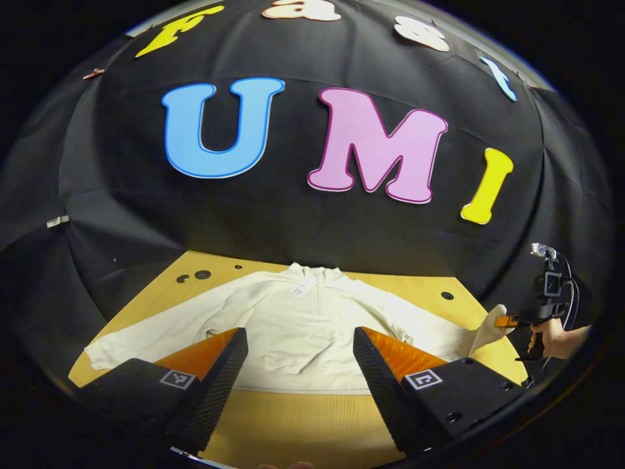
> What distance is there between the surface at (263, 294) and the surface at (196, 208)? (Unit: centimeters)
Roughly 35.5 cm.
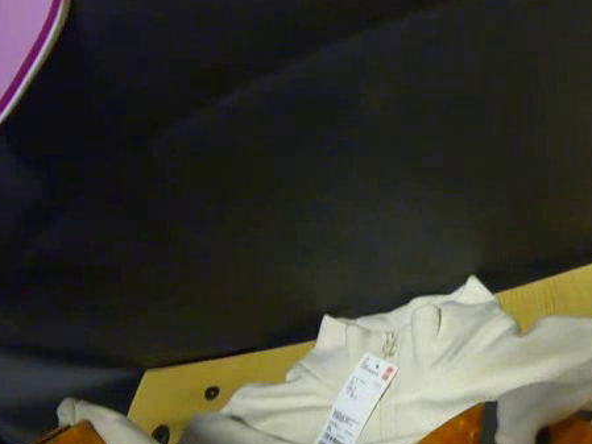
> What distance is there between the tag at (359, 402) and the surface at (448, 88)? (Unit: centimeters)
Roughly 25.0 cm.
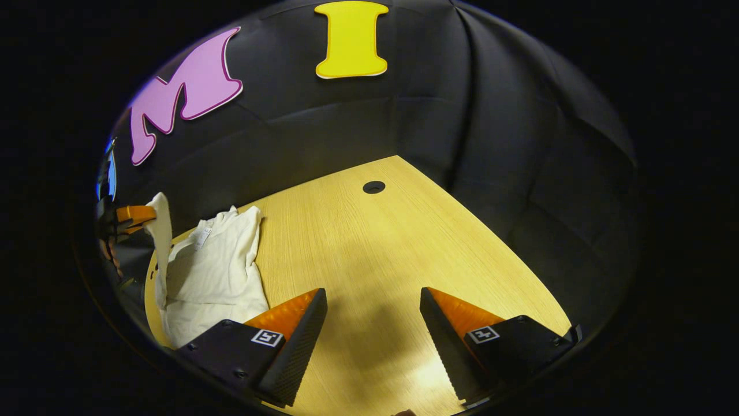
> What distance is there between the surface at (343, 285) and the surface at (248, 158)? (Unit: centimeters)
Roughly 39.1 cm.
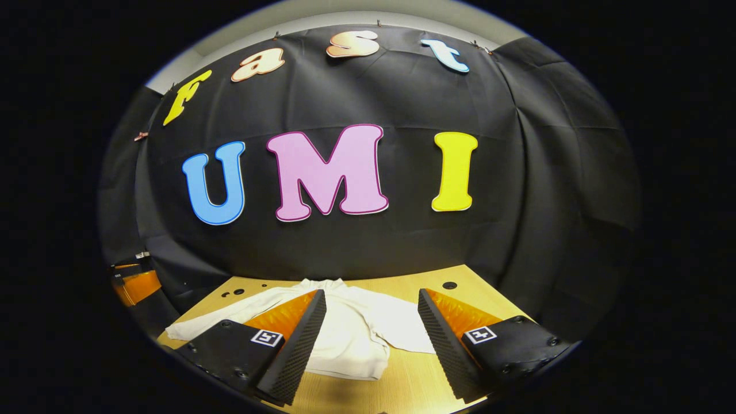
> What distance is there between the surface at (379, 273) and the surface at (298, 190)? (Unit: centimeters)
Roughly 47.3 cm.
